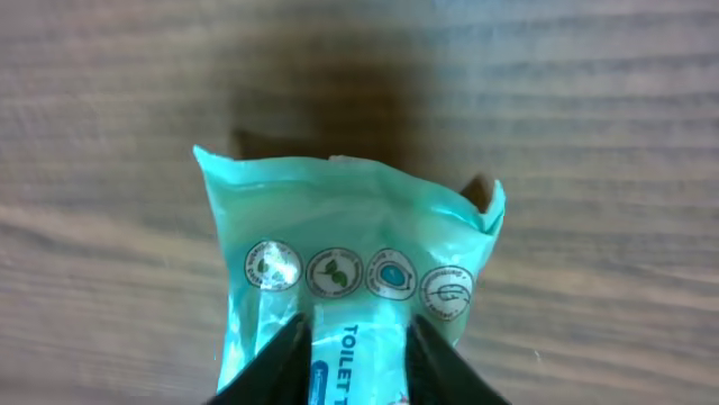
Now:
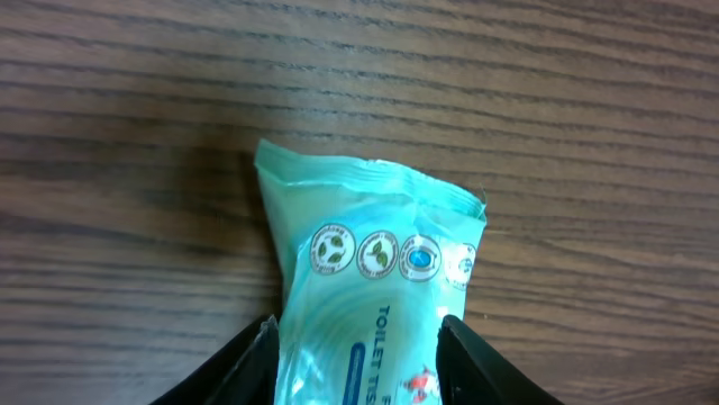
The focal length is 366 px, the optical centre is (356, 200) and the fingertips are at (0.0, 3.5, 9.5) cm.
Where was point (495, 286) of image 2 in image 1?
[552, 319]
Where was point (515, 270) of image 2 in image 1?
[584, 302]
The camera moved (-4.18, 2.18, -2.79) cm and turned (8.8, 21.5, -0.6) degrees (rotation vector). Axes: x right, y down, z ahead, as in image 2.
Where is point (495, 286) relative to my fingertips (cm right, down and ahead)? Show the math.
Match in image 1: (552, 319)
Lens distortion: small
Corrected for the turn = (552, 319) rotated by (-8.8, -21.5, 0.6) degrees = (404, 368)
Disparity in x = 404 - 495 = -91 px
Pixels from centre = 404 - 356 = 48 px
Depth = (focal length × move right - pixels from centre × move ahead) / disparity = (366 × (-4.18) - 48 × (-2.79)) / (-91) = (-1529.88 - (-133.92)) / (-91) = -1395.96 / (-91) = 15.3 cm
Right of the camera = (x - centre x) × depth / focal length = (495 - 356) × 15.3 / 366 = 5.8 cm
Down from the camera = (y - centre y) × depth / focal length = (286 - 200) × 15.3 / 366 = 3.6 cm
From the fingertips = (right, down, depth) - fingertips = (5.8, 3.6, 15.3) - (0.0, 3.5, 9.5) = (5.8, 0.1, 5.8) cm
Between the fingers? no
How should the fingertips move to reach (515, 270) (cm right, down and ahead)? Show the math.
Match in image 1: (584, 302)
Lens distortion: small
Corrected for the turn = (584, 302) rotated by (-8.8, -21.5, 0.6) degrees = (429, 348)
Disparity in x = 429 - 515 = -86 px
Pixels from centre = 429 - 356 = 73 px
Depth = (focal length × move right - pixels from centre × move ahead) / disparity = (366 × (-4.18) - 73 × (-2.79)) / (-86) = (-1529.88 - (-203.67)) / (-86) = -1326.21 / (-86) = 15.4 cm
Right of the camera = (x - centre x) × depth / focal length = (515 - 356) × 15.4 / 366 = 6.7 cm
Down from the camera = (y - centre y) × depth / focal length = (270 - 200) × 15.4 / 366 = 2.9 cm
From the fingertips = (right, down, depth) - fingertips = (6.7, 2.9, 15.4) - (0.0, 3.5, 9.5) = (6.7, -0.6, 5.9) cm
Between the fingers? no
